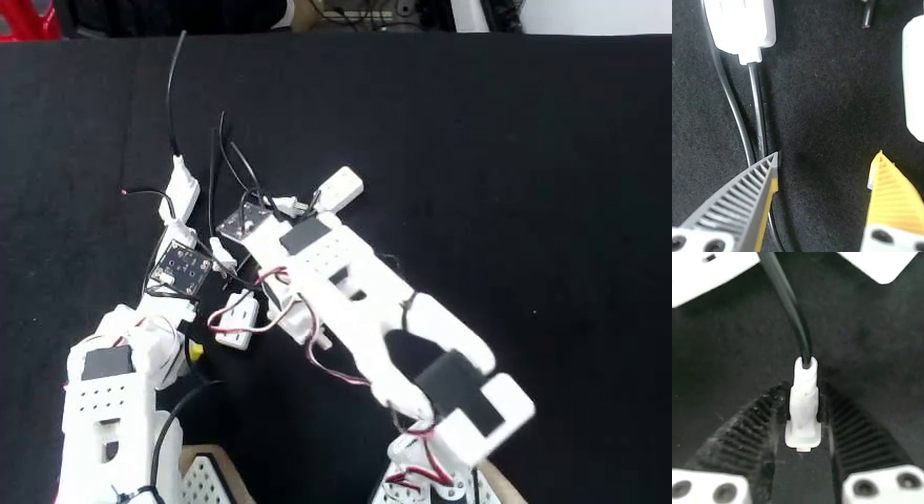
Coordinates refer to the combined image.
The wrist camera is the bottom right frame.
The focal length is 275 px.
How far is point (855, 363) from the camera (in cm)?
13.3
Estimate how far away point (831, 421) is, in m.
0.106
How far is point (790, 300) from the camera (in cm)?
9.7
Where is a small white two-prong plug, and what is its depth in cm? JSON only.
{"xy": [802, 408], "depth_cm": 12.0}
